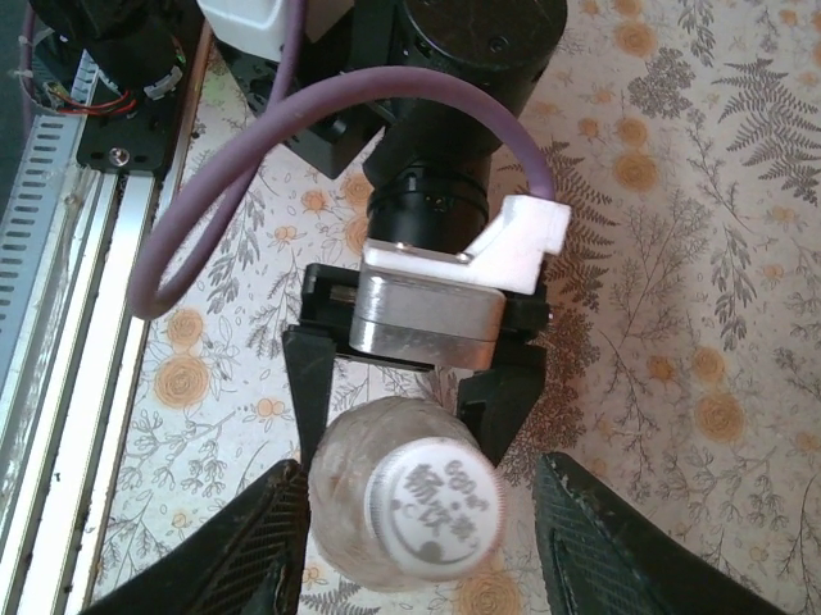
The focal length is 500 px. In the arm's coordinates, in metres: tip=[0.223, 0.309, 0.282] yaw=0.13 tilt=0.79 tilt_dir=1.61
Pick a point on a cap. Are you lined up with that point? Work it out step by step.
Cap: at (434, 497)
Spot straight below the gripper: (421, 479)
Error right in the image ≈ 0.002 m
Error up in the image ≈ -0.004 m
Image right, in the arm's axes = (cos(yaw), sin(yaw)) = (cos(0.13), sin(0.13)) = (0.992, 0.130)
Image up, in the arm's axes = (-sin(yaw), cos(yaw)) = (-0.130, 0.992)
Move = error right × image right + error up × image up = 0.002 × (0.992, 0.130) + (-0.004) × (-0.130, 0.992) = (0.003, -0.004) m
New position = tip + move = (0.223, 0.309) + (0.003, -0.004) = (0.226, 0.305) m
Distance to move = √(0.003² + (-0.004)²) = 0.005 m
Lined up (within 0.02 m)? 0.005 < 0.02, so yes
